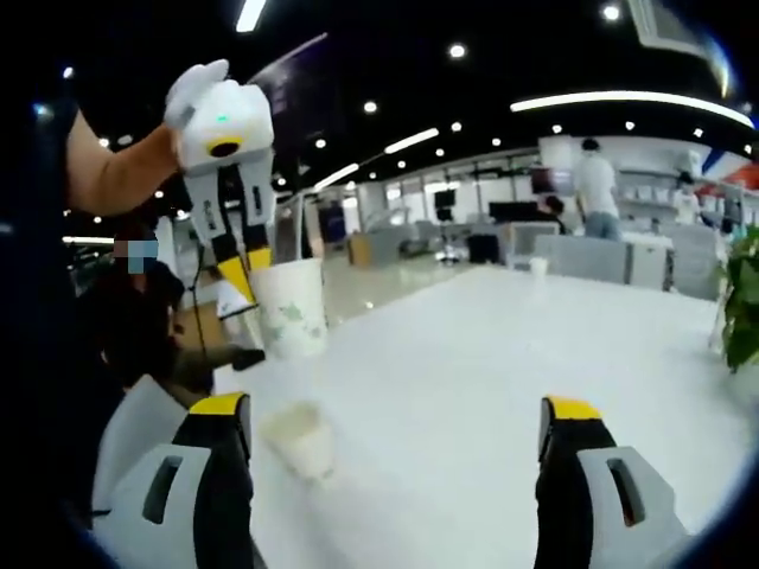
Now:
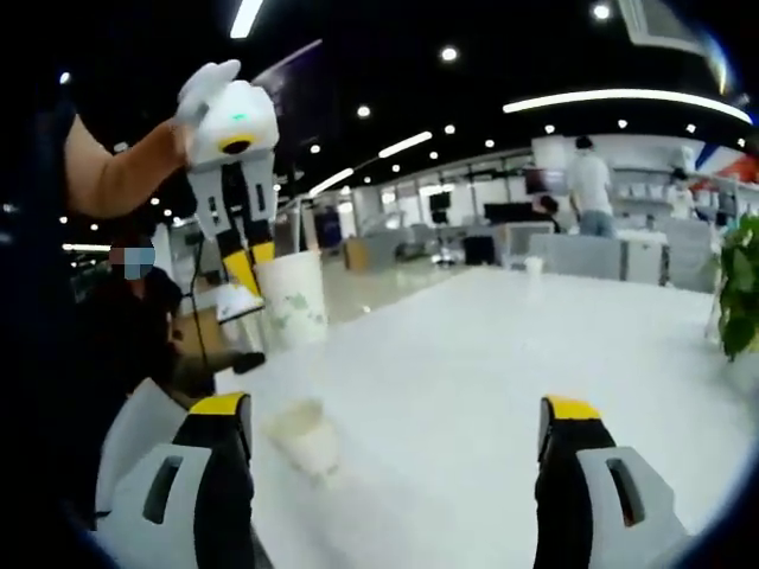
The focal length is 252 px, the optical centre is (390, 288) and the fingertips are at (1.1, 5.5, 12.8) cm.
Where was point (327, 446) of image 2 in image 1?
[323, 449]
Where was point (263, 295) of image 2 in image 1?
[258, 303]
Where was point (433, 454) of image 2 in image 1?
[431, 458]
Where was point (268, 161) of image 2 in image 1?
[266, 162]
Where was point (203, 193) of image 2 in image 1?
[199, 197]
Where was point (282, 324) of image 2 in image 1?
[277, 334]
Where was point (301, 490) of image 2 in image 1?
[296, 493]
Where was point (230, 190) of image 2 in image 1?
[227, 191]
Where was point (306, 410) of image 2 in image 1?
[303, 413]
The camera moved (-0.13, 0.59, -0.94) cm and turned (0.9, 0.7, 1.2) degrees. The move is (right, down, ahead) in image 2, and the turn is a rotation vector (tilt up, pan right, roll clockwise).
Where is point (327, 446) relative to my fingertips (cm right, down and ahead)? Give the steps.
Same point in image 1: (323, 449)
Lens distortion: too large to triangulate
Estimated depth ≈ 22.4 cm
Right of the camera ≈ -6.8 cm
Down from the camera ≈ 17.0 cm
Offset = (right, down, depth) − fingertips = (-6.8, 17.0, 22.4) − (1.1, 5.5, 12.8) = (-7.9, 11.5, 9.6) cm
If I closed now, would that point be between the fingertips? no
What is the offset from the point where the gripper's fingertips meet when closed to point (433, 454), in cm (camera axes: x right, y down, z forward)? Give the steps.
Same point in image 1: (431, 458)
Lens distortion: too large to triangulate
Estimated depth ≈ 26.7 cm
Right of the camera ≈ 5.5 cm
Down from the camera ≈ 21.3 cm
Offset = (right, down, depth) − fingertips = (5.5, 21.3, 26.7) − (1.1, 5.5, 12.8) = (4.4, 15.8, 13.9) cm
If I closed now, would that point be between the fingertips? no
